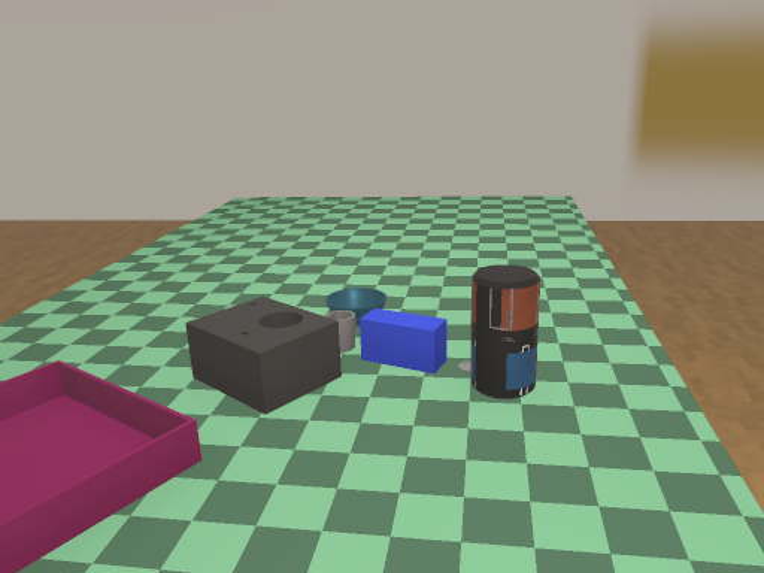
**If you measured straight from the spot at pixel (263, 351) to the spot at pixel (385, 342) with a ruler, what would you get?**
156 mm

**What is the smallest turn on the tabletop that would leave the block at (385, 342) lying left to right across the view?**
27 degrees

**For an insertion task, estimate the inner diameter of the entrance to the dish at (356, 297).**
76 mm

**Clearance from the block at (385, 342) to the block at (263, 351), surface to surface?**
44 mm

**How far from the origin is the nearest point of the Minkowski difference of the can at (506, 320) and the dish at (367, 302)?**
180 mm

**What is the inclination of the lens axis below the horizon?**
19 degrees

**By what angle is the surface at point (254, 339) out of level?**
1 degree

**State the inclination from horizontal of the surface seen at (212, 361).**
90 degrees

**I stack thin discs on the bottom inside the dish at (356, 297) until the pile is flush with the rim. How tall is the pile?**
24 mm

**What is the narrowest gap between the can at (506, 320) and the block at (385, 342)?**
42 mm

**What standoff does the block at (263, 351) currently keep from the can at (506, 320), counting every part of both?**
139 mm

